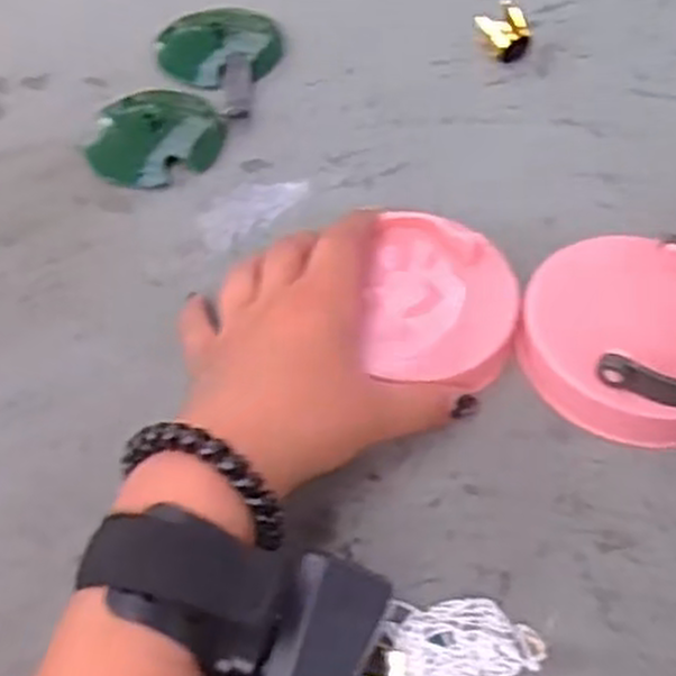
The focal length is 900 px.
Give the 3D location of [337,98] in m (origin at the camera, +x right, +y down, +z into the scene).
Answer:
(0.000, -0.136, 0.506)

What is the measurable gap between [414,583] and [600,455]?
0.303ft

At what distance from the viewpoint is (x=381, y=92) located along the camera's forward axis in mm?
507

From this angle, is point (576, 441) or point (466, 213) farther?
point (466, 213)

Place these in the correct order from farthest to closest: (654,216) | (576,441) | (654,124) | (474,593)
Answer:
(654,124), (654,216), (576,441), (474,593)

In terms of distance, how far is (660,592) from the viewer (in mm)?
336

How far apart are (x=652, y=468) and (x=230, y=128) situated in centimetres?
27.6

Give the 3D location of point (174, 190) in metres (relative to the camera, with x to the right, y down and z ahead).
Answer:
(-0.084, -0.076, 0.453)

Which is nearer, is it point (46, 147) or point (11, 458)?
point (11, 458)

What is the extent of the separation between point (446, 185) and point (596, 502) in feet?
0.580

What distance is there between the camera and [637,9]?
0.547m

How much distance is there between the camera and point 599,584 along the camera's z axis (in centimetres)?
33.7

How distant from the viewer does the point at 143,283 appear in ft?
1.369

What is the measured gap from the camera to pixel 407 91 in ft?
1.657

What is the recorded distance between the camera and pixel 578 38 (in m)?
0.529

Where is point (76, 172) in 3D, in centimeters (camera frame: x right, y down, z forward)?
(-13.8, -8.7, 46.3)

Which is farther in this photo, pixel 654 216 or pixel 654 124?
pixel 654 124

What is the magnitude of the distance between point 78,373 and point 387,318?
0.139 m

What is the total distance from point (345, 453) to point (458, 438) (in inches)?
2.55

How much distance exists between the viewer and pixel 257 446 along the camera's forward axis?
0.299 m

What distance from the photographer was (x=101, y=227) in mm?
439

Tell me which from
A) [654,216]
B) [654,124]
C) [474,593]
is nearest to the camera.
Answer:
[474,593]

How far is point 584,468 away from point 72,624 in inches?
7.93
